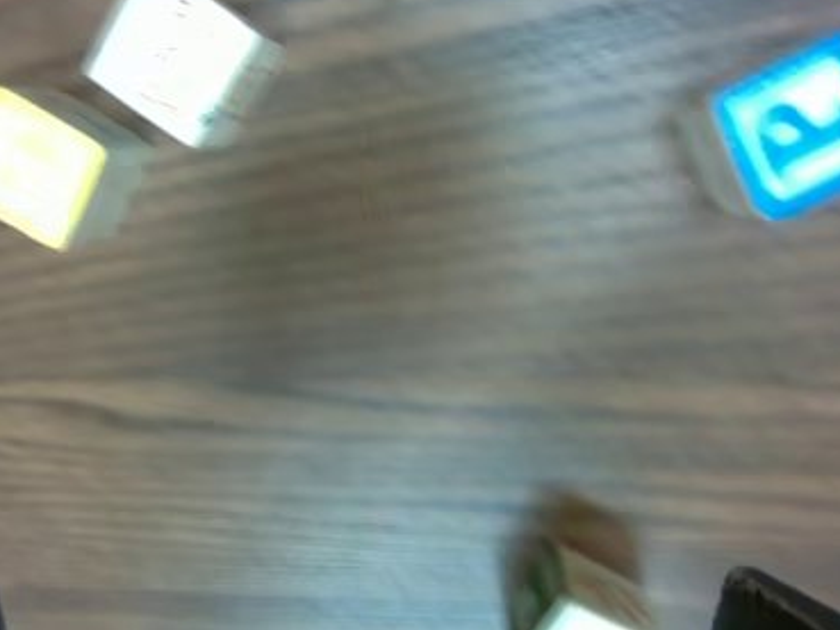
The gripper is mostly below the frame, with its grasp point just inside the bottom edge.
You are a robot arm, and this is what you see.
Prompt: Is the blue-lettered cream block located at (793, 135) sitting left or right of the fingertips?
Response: Right

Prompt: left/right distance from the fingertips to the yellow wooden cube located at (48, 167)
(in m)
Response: 0.073m to the left

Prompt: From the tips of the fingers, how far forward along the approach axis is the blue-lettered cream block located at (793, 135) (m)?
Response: 0.084m

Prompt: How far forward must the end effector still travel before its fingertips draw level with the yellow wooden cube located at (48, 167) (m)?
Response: 0.103m

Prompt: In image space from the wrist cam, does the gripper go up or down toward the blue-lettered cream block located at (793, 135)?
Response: Up

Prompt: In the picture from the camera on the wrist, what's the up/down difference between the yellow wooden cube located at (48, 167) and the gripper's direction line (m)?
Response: 0.035m up

